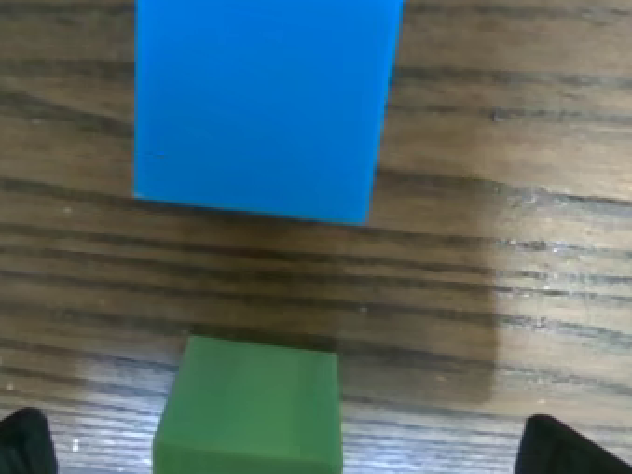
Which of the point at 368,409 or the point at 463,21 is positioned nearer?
the point at 463,21

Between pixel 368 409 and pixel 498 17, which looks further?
pixel 368 409

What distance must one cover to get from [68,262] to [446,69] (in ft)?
0.217

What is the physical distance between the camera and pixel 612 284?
101 mm

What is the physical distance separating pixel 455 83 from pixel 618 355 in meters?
0.055

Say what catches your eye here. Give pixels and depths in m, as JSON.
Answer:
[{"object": "blue cube", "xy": [269, 81], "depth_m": 0.063}, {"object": "green cube", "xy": [245, 454], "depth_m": 0.080}]

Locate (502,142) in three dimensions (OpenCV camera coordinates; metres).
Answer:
(0.027, -0.014, 0.092)

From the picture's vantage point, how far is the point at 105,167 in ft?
0.304

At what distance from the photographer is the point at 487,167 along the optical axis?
93mm

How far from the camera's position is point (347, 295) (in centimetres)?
10.1

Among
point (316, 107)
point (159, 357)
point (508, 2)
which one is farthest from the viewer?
point (159, 357)

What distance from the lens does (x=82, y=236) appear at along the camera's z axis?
0.318 ft

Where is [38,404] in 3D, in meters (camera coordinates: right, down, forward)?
(-0.051, 0.031, 0.109)

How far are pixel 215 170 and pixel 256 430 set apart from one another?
0.128 feet

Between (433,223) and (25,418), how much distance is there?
0.068 m

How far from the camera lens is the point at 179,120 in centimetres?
6.4

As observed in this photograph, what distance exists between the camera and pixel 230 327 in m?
0.103

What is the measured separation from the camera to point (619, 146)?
0.093 metres
